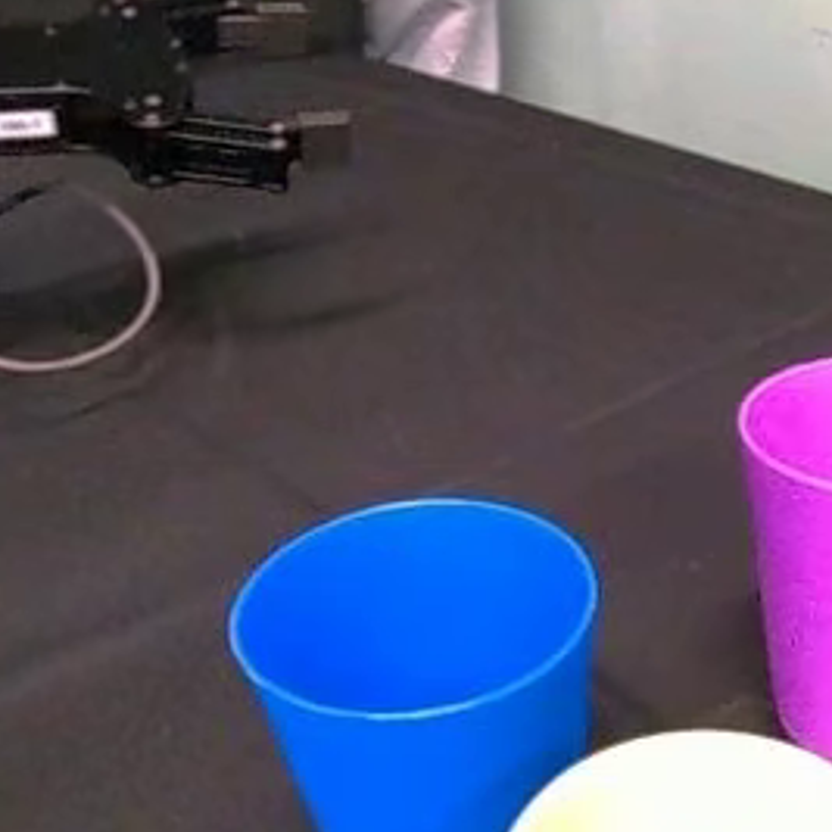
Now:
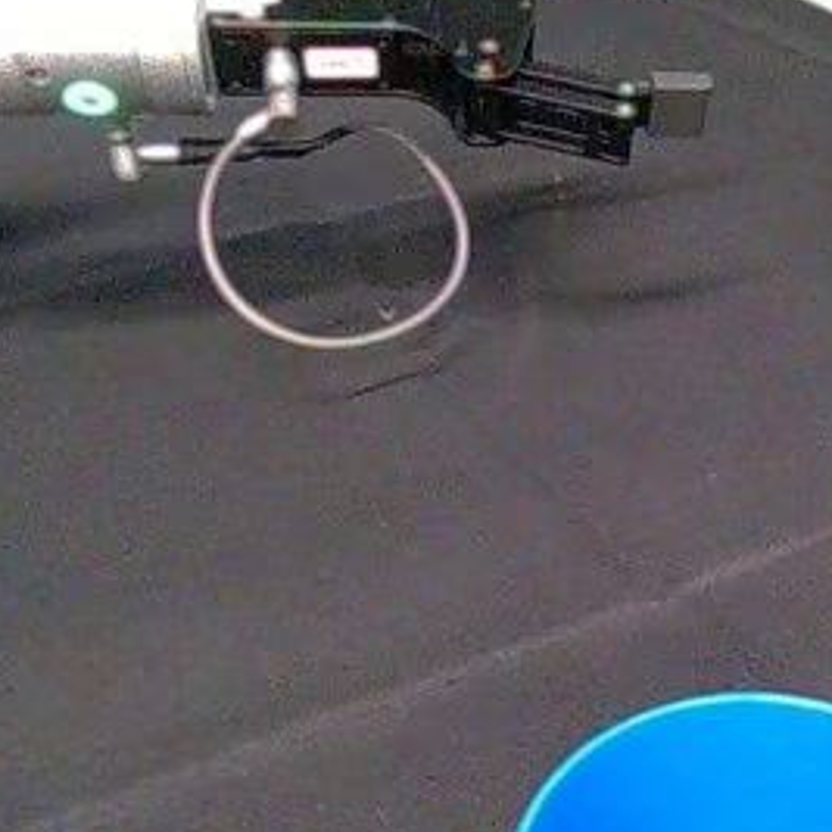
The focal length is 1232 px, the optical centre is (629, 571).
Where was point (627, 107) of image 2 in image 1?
[280, 141]
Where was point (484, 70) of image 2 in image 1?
[151, 119]
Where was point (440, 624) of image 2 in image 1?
[170, 572]
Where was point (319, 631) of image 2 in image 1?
[61, 591]
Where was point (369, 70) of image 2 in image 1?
[48, 129]
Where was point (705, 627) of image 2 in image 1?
hidden
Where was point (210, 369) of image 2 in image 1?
out of view
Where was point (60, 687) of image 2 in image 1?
out of view
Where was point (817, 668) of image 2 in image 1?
hidden
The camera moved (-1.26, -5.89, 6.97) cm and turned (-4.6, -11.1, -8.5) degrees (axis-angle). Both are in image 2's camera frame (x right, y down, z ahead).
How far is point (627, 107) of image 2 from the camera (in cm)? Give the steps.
In image 1: (280, 141)
Lens distortion: small
Without the rotation = (280, 141) rotated by (4.6, 11.1, 8.5) degrees = (593, 12)
Shift in y = 12 - 107 = -95 px
Pixels from centre = 12 - 571 = -559 px
Depth = (focal length * move down - pixels from centre * move ahead) / shift = (1232 * (-5.89) - (-559) * 6.97) / (-95) = (-7256.48 - (-3896.23)) / (-95) = -3360.25 / (-95) = 35.4 cm
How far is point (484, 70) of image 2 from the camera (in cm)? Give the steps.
In image 1: (151, 119)
Lens distortion: small
Without the rotation = (151, 119) rotated by (4.6, 11.1, 8.5) degrees = (474, -19)
Shift in y = -19 - 70 = -89 px
Pixels from centre = -19 - 571 = -590 px
Depth = (focal length * move down - pixels from centre * move ahead) / shift = (1232 * (-5.89) - (-590) * 6.97) / (-89) = (-7256.48 - (-4112.3)) / (-89) = -3144.18 / (-89) = 35.3 cm
